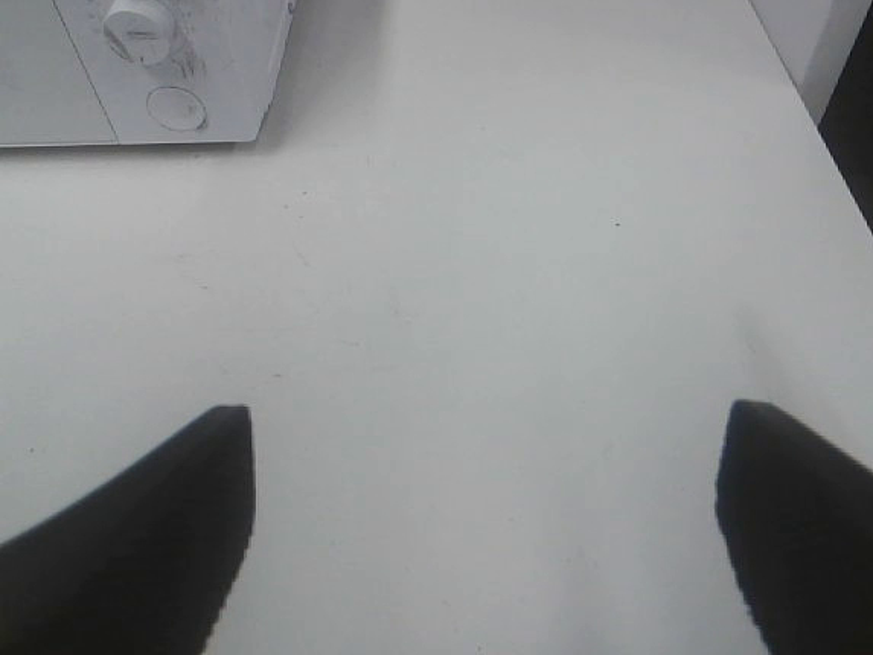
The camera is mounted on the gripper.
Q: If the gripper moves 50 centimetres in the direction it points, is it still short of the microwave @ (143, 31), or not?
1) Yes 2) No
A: 2) No
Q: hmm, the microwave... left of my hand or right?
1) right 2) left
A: 2) left
